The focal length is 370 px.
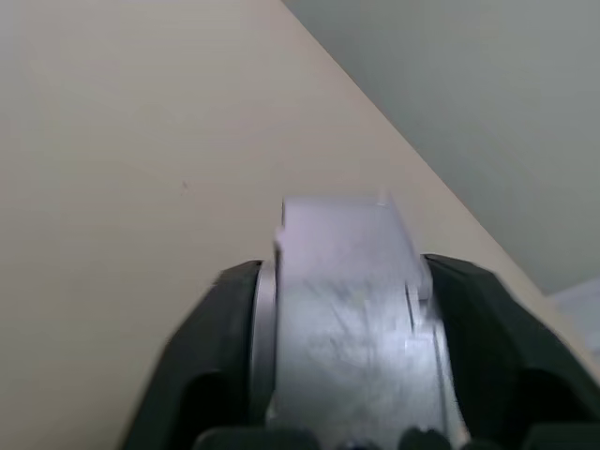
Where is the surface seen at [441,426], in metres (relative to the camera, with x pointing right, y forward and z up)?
(0.026, 0.066, -0.036)

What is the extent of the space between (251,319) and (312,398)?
1.9 centimetres

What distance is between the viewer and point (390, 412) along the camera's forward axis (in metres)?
0.07

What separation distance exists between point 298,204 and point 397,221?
0.085 ft

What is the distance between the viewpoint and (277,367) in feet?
0.23

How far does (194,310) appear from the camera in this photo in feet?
0.25

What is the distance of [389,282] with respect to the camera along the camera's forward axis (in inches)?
3.18

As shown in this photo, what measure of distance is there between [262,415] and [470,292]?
1.91 inches

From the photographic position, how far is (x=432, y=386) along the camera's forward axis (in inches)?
2.78

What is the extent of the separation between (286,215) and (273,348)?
0.03m

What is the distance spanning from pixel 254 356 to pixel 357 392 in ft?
0.07

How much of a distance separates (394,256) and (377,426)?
0.119 feet

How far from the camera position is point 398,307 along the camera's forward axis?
7.7 centimetres

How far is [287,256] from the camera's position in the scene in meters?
0.08

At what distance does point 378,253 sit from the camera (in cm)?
8.6

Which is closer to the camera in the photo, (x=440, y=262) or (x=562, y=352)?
(x=562, y=352)

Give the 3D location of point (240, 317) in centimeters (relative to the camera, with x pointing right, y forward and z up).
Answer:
(-1.2, 7.3, -1.8)

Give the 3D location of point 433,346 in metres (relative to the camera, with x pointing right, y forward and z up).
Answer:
(0.027, 0.074, -0.024)

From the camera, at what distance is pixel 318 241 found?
0.09 metres
